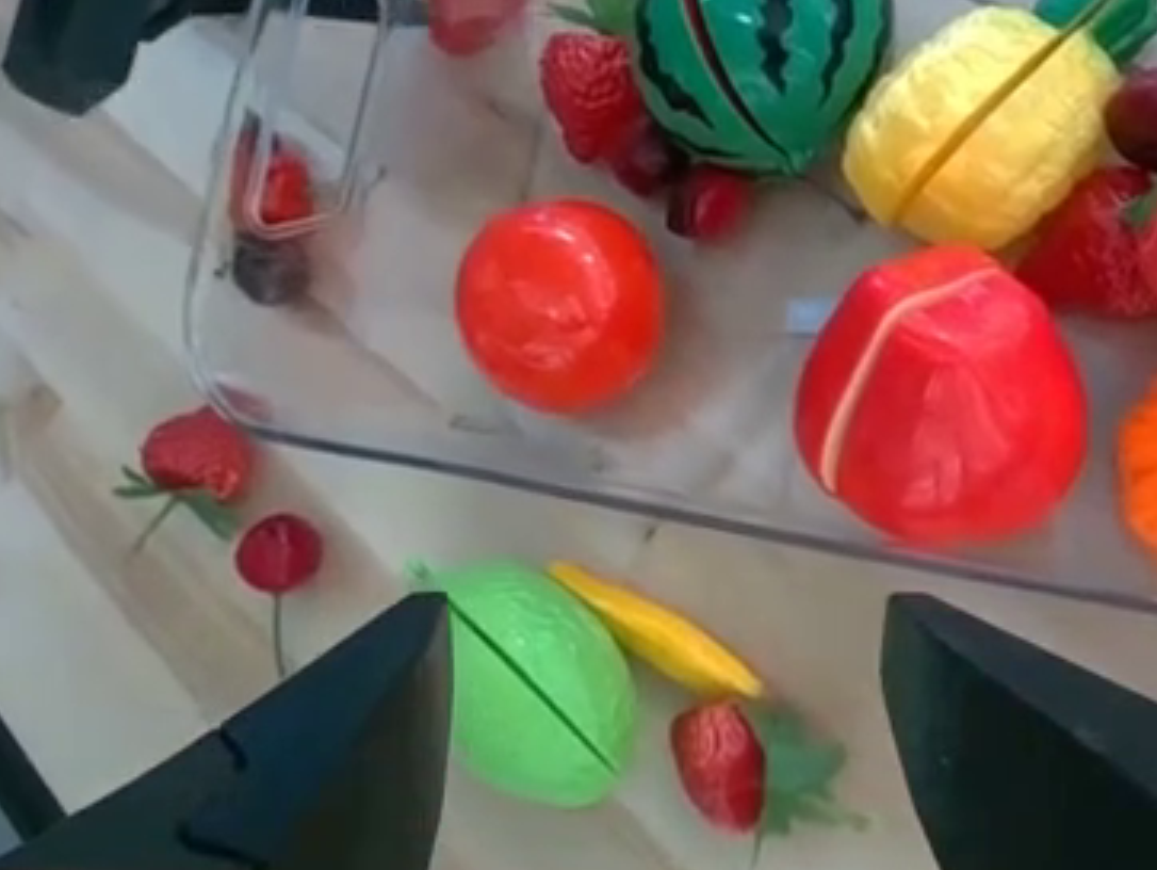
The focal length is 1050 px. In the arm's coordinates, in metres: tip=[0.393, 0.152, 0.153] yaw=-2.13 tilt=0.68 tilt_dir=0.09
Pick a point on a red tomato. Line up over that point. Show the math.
Red tomato: at (560, 289)
Where the gripper would land: (929, 636)
Gap right in the picture ~ -0.076 m
Gap up in the picture ~ 0.083 m
Picture right, in the arm's axes = (cos(yaw), sin(yaw)) = (cos(-2.13), sin(-2.13)) = (-0.531, -0.848)
Picture up, in the arm's axes = (-sin(yaw), cos(yaw)) = (0.848, -0.531)
Move = gap right * picture right + gap up * picture up = -0.076 * (-0.531, -0.848) + 0.083 * (0.848, -0.531) = (0.111, 0.020) m
New position = tip + move = (0.393, 0.152) + (0.111, 0.020) = (0.504, 0.172) m
Length of the move = sqrt(0.111**2 + 0.020**2) = 0.113 m
Lined up before the move (within 0.02 m)? 0.113 >= 0.02, so no
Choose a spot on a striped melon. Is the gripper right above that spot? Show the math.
Striped melon: at (762, 43)
Where the gripper would land: (929, 636)
Gap right in the picture ~ -0.023 m
Gap up in the picture ~ 0.135 m
Picture right, in the arm's axes = (cos(yaw), sin(yaw)) = (cos(-2.13), sin(-2.13)) = (-0.531, -0.848)
Picture up, in the arm's axes = (-sin(yaw), cos(yaw)) = (0.848, -0.531)
Move = gap right * picture right + gap up * picture up = -0.023 * (-0.531, -0.848) + 0.135 * (0.848, -0.531) = (0.127, -0.052) m
New position = tip + move = (0.393, 0.152) + (0.127, -0.052) = (0.520, 0.100) m
Length of the move = sqrt(0.127**2 + (-0.052)**2) = 0.137 m
Lined up (within 0.02 m)? 0.137 >= 0.02, so no
